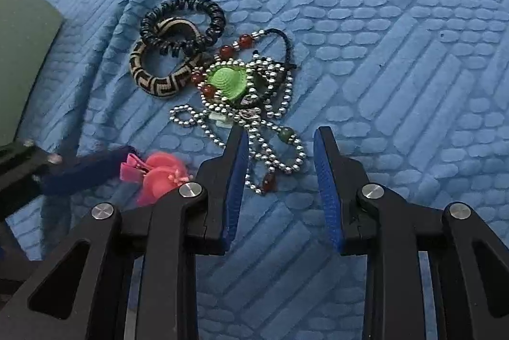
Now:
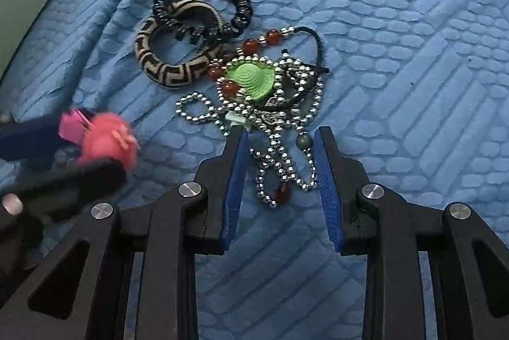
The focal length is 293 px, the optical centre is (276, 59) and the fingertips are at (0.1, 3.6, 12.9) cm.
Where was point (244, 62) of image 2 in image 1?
[221, 67]
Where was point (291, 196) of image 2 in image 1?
[276, 184]
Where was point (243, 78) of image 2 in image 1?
[220, 81]
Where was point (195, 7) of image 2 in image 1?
[176, 24]
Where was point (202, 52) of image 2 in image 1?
[184, 62]
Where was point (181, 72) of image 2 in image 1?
[168, 82]
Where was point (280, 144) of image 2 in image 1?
[259, 136]
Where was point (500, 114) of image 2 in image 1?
[480, 85]
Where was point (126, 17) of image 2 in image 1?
[121, 42]
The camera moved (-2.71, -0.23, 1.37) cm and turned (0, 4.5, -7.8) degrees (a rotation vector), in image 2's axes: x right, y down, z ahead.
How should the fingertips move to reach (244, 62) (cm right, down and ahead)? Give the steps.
Same point in image 1: (221, 67)
Lens distortion: small
With the camera's turn undone = (221, 67) rotated by (0, -4.5, 7.8) degrees = (196, 58)
Parallax in x = 196 - 244 = -48 px
Pixels from centre = 196 - 276 = -80 px
Depth = (focal length * move right - pixels from centre * move ahead) / parallax = (293 * (-2.71) - (-80) * 1.37) / (-48) = (-794.03 - (-109.6)) / (-48) = -684.43 / (-48) = 14.3 cm
Right of the camera = (x - centre x) * depth / focal length = (244 - 276) * 14.3 / 293 = -1.6 cm
Down from the camera = (y - centre y) * depth / focal length = (62 - 59) * 14.3 / 293 = 0.1 cm
Offset = (right, down, depth) - fingertips = (-1.6, 0.1, 14.3) - (0.1, 3.6, 12.9) = (-1.7, -3.5, 1.4) cm
Would closing now pinch that exact spot? no
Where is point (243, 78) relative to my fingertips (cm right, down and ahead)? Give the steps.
Same point in image 1: (220, 81)
Lens distortion: small
With the camera's turn undone = (220, 81) rotated by (0, -4.5, 7.8) degrees = (193, 72)
Parallax in x = 193 - 243 = -50 px
Pixels from centre = 193 - 276 = -83 px
Depth = (focal length * move right - pixels from centre * move ahead) / parallax = (293 * (-2.71) - (-83) * 1.37) / (-50) = (-794.03 - (-113.71)) / (-50) = -680.32 / (-50) = 13.6 cm
Right of the camera = (x - centre x) * depth / focal length = (243 - 276) * 13.6 / 293 = -1.5 cm
Down from the camera = (y - centre y) * depth / focal length = (78 - 59) * 13.6 / 293 = 0.9 cm
Offset = (right, down, depth) - fingertips = (-1.5, 0.9, 13.6) - (0.1, 3.6, 12.9) = (-1.6, -2.7, 0.7) cm
Would closing now pinch that exact spot? no
